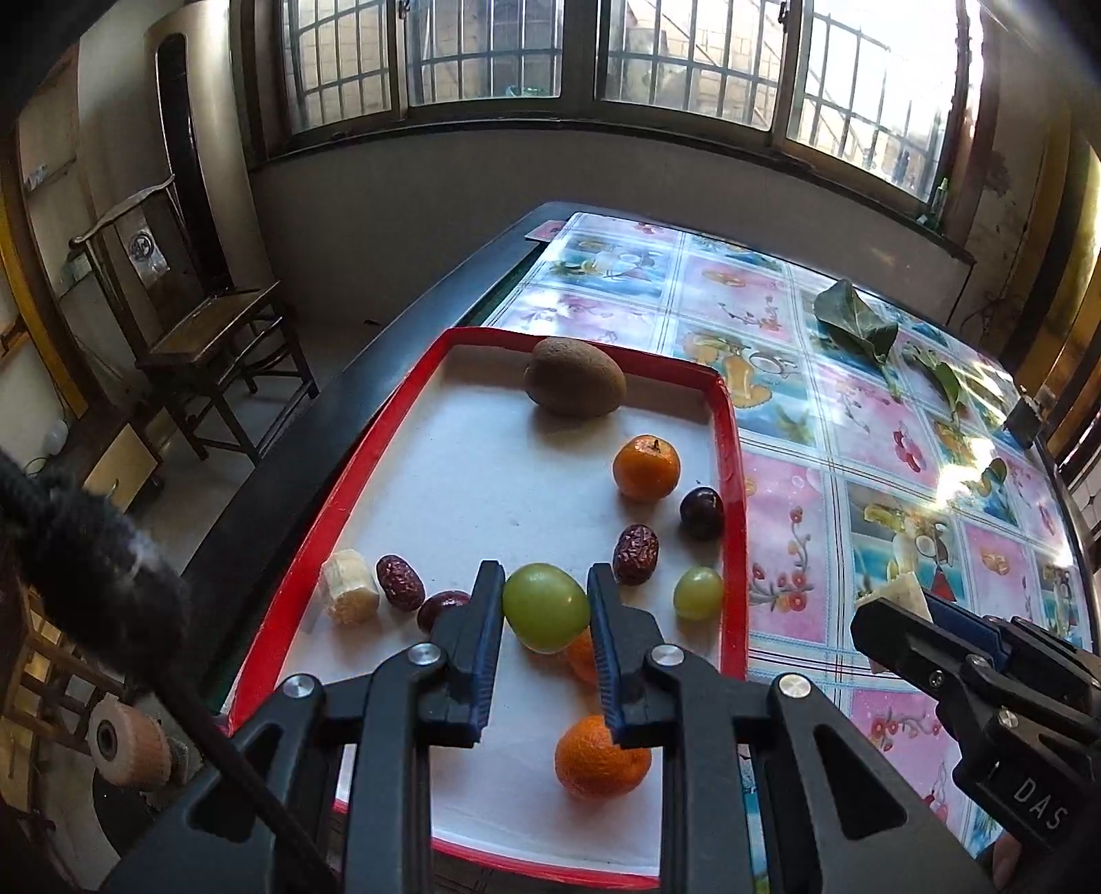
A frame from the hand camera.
If this photo were printed on clear film and viewed from the back, would the wooden chair at [207, 338] be on the right or left of the kiwi at [575, 377]?
[A] right [B] left
Answer: A
In the camera's image, would moving the wooden chair at [207, 338] straight to the left head it toward the green grape at [546, 607]?
[A] no [B] yes
Answer: A
Suppose you skip the kiwi at [575, 377] except when it is farther from the camera than the wooden chair at [207, 338]. Do you skip the kiwi at [575, 377]?
[A] no [B] yes
Answer: B
Which of the kiwi at [575, 377] or the green grape at [546, 607] leaves more empty space between itself and the top of the image?
[A] the green grape [B] the kiwi
Answer: A
In a largest-first ranking, would it be wrong to place the green grape at [546, 607] behind the kiwi at [575, 377]?
[A] no [B] yes
Answer: A
